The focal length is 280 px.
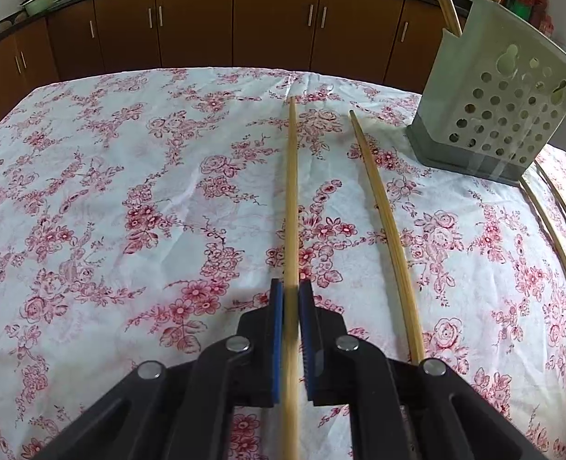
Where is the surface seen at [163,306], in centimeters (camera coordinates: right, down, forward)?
(-5.4, 3.5, 11.8)

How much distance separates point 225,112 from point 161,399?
0.695 ft

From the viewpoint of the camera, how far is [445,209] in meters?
0.17

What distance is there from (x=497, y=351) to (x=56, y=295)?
0.24m

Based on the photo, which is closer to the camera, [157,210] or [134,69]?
[157,210]

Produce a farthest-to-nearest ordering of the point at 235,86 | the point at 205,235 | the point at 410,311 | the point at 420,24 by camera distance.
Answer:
1. the point at 420,24
2. the point at 235,86
3. the point at 205,235
4. the point at 410,311

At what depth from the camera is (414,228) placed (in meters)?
0.16

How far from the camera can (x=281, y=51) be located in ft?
3.62

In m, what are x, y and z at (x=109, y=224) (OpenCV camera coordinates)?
(-0.100, -0.003, 0.141)

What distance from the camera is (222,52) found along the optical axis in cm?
111.0

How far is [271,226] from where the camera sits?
15.0 cm

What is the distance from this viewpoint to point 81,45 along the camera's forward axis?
0.98 meters

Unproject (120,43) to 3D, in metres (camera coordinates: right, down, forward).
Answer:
(-0.824, -0.922, 1.016)

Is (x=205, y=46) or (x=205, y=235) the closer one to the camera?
(x=205, y=235)

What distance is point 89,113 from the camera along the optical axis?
0.700 ft

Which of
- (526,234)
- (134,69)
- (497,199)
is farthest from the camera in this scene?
(134,69)

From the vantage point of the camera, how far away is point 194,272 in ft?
0.43

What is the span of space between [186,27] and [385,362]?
1.41 meters

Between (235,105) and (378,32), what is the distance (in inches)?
46.29

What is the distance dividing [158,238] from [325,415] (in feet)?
0.38

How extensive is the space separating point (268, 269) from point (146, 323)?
63 millimetres

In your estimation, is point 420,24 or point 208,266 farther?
point 420,24

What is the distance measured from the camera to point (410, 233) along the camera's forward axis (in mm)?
156
